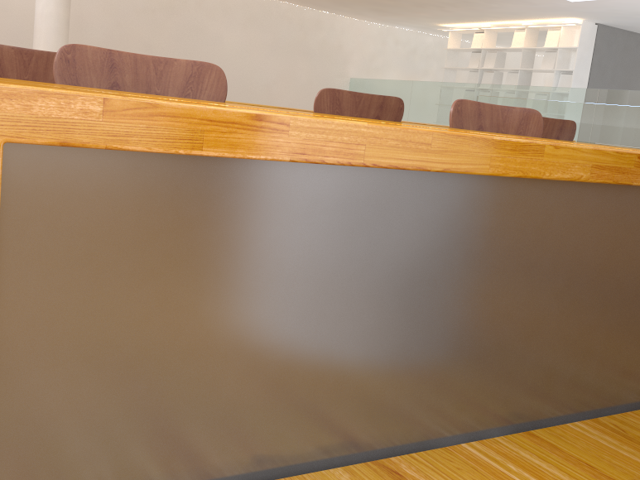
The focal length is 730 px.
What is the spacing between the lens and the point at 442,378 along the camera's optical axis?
0.97 metres

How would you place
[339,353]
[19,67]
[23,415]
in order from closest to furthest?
[23,415] < [339,353] < [19,67]

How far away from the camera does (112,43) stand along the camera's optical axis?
11232 mm

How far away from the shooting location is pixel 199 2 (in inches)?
466

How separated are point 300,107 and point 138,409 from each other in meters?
12.8

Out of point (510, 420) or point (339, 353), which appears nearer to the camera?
point (339, 353)

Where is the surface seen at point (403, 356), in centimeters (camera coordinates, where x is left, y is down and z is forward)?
(-10, 14, 92)

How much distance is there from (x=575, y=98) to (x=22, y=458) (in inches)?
383

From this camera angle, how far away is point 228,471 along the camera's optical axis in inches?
32.2

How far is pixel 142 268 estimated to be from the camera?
2.34 feet

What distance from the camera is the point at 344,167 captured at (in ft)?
2.67

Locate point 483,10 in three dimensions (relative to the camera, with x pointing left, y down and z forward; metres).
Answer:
(-2.42, -3.41, 10.87)

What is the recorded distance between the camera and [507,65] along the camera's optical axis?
15787 millimetres

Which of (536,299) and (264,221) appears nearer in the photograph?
(264,221)

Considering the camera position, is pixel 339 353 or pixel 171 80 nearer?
pixel 339 353

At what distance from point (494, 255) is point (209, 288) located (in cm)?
41

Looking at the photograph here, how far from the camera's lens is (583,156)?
3.32ft

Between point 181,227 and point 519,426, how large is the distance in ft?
2.02

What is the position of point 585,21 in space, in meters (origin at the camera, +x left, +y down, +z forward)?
(-3.89, -3.21, 10.78)

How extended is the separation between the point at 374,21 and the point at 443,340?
43.8 ft

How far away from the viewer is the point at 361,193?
0.83 meters

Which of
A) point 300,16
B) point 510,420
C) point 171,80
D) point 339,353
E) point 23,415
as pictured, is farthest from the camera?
point 300,16

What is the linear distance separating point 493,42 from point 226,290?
12.6 m
